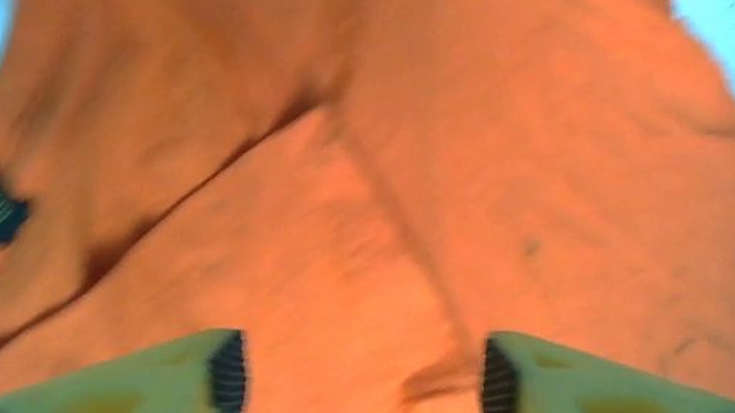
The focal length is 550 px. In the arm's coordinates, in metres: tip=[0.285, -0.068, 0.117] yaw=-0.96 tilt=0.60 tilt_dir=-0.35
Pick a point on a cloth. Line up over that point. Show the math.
Cloth: pixel (351, 91)
Spot straight below the gripper: (208, 216)
Offset right in the picture: about 0.054 m
Offset up in the picture: about 0.040 m
Picture right, in the arm's axes = (cos(yaw), sin(yaw)) = (cos(-0.96), sin(-0.96)) = (0.574, -0.819)
Picture up, in the arm's axes = (-sin(yaw), cos(yaw)) = (0.819, 0.574)
Move = offset right * picture right + offset up * picture up = 0.054 * (0.574, -0.819) + 0.040 * (0.819, 0.574) = (0.064, -0.021) m
Goal = tip + move = (0.285, -0.068) + (0.064, -0.021) = (0.349, -0.089) m
Distance to move = sqrt(0.064^2 + (-0.021)^2) = 0.067 m
Already lined up (within 0.02 m)? 0.067 >= 0.02, so no
